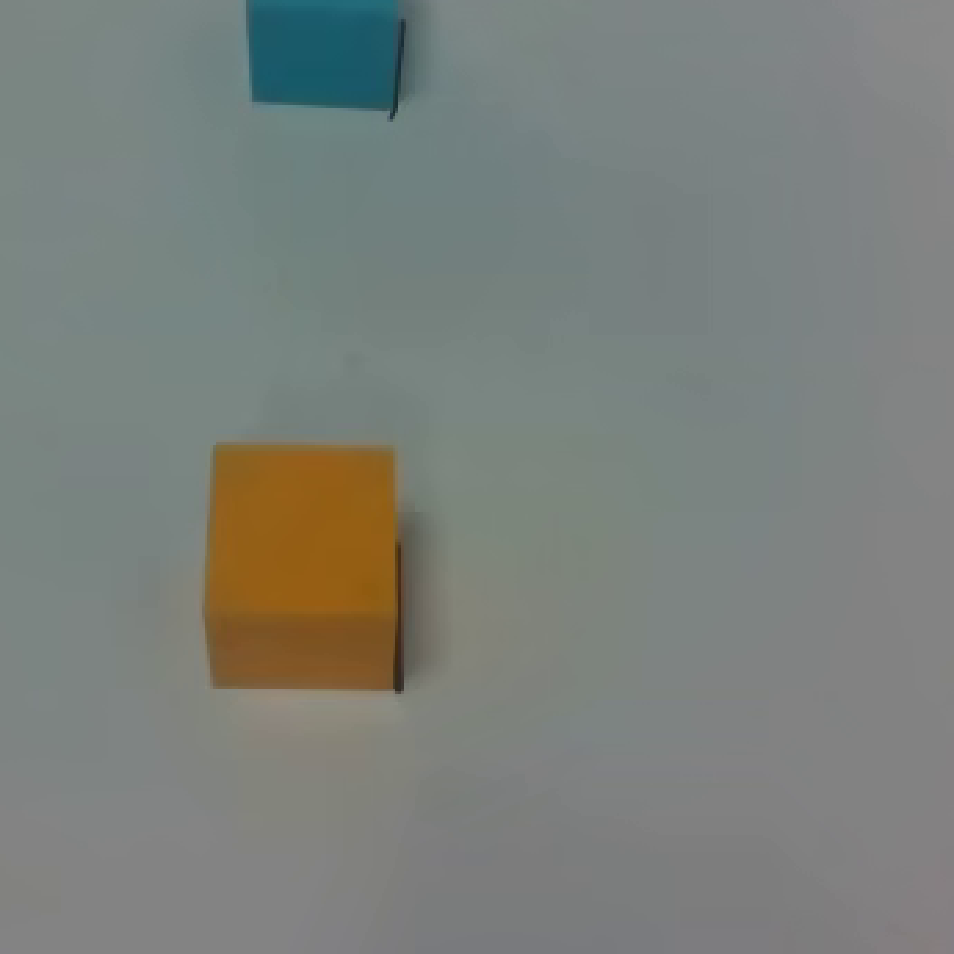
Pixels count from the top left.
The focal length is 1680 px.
Was the camera aimed too far left to have the orange cube at (305, 562) centred?
Answer: no
What sign is the orange cube at (305, 562)'s horizontal offset from centre if rightward counts as positive, negative or positive?
Answer: negative
